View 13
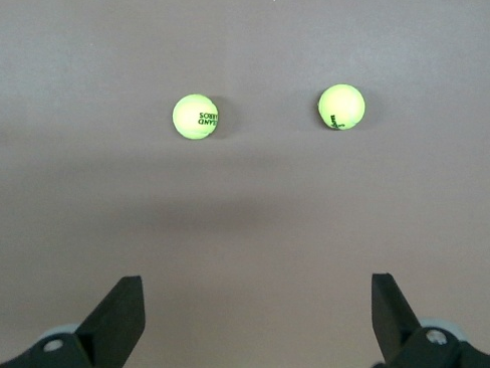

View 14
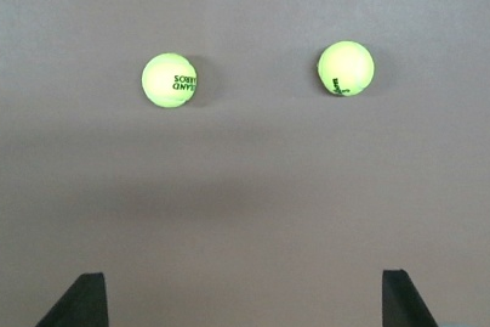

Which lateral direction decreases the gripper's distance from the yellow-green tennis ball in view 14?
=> right
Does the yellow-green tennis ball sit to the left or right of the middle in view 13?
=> right
